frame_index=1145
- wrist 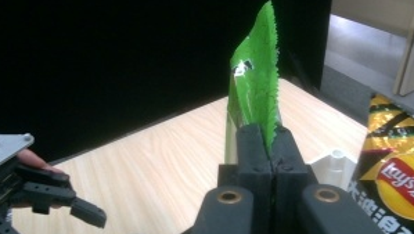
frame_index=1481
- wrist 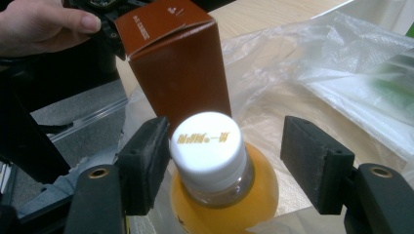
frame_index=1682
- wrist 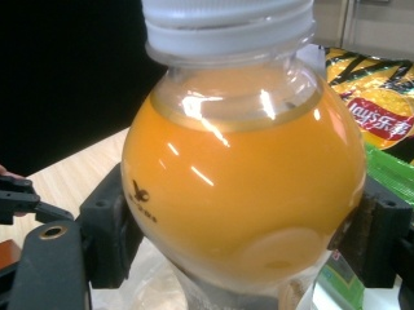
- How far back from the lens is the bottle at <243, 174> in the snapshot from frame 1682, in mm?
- Approximately 57 millimetres
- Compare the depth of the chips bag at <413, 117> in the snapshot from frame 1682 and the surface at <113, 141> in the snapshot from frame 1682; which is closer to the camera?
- The chips bag at <413, 117> in the snapshot from frame 1682
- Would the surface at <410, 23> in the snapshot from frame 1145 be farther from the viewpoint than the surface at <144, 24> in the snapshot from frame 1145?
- Yes
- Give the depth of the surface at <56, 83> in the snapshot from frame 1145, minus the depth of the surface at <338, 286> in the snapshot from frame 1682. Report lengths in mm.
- 796 millimetres
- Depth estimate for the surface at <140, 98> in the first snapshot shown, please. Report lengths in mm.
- Approximately 1272 millimetres
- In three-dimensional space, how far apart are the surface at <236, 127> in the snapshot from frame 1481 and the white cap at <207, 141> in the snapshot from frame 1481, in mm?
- Approximately 13 millimetres
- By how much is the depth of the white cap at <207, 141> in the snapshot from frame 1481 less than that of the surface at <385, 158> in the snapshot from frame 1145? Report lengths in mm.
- 174 millimetres
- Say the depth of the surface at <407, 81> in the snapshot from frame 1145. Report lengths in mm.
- Approximately 1598 millimetres
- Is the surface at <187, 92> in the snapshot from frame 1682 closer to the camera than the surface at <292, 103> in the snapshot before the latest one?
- Yes
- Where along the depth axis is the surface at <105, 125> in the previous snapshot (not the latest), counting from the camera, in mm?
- Approximately 1308 millimetres
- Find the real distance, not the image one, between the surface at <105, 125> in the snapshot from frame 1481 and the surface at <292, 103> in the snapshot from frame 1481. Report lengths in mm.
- Approximately 1263 millimetres
